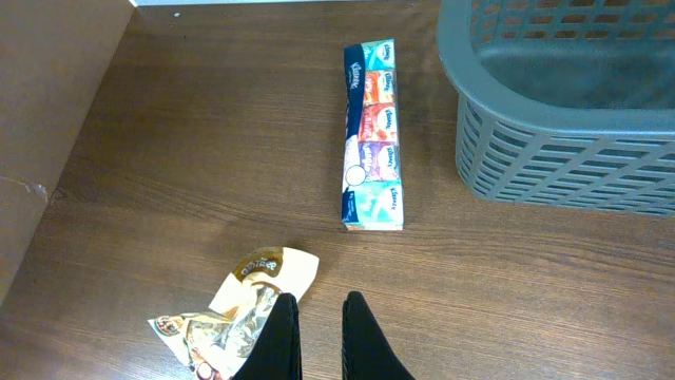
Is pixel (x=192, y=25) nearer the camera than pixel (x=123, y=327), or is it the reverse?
Pixel (x=123, y=327)
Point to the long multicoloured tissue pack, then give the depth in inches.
(x=371, y=138), 17.4 inches
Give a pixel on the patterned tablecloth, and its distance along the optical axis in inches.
No patterned tablecloth in view, so I can't say.
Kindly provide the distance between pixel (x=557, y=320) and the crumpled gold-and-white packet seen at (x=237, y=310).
14.7 inches
